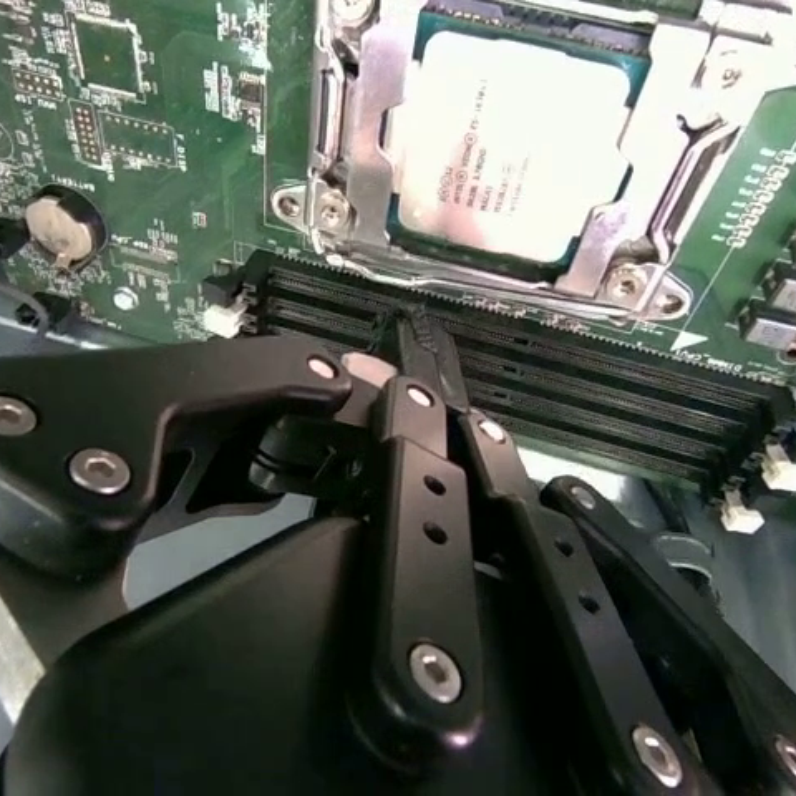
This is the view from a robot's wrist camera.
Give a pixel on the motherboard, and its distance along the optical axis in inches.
(136, 150), 6.5 in
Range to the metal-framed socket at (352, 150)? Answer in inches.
About 5.6 in.
